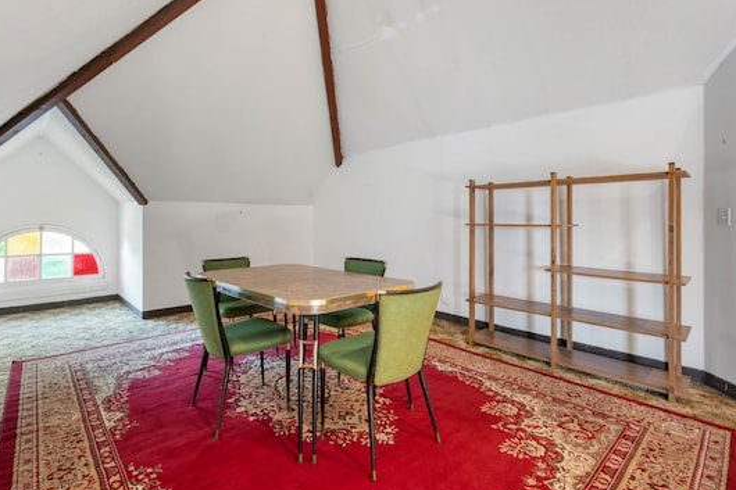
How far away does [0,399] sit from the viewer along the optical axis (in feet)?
8.26

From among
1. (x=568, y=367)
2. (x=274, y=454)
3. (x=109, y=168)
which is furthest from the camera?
(x=109, y=168)

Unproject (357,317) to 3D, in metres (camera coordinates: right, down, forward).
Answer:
(-0.09, 0.56, 3.02)

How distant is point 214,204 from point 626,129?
15.8 ft

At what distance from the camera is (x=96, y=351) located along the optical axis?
11.4 ft

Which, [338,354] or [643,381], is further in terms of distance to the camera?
[643,381]

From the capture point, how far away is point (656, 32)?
286 centimetres

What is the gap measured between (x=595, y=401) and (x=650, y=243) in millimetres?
1440

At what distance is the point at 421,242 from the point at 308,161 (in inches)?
79.4

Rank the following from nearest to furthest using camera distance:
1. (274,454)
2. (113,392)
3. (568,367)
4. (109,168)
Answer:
(274,454)
(113,392)
(568,367)
(109,168)

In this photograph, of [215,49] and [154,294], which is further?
[154,294]

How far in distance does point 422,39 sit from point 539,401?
328 cm

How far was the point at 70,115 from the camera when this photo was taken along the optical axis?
3.40m

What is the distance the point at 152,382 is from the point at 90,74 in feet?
8.12

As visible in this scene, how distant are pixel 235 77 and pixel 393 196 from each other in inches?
97.7

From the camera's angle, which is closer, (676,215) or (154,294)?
(676,215)

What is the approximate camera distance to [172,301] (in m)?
4.90

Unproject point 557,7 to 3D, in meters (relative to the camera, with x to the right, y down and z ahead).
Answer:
(1.44, -1.82, 2.94)

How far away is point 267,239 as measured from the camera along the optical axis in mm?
5894

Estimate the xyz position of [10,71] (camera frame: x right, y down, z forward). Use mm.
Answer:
(-1935, -938, 1875)

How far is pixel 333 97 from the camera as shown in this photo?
4.75 metres

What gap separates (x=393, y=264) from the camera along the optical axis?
17.3 feet

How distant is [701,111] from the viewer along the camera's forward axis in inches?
120
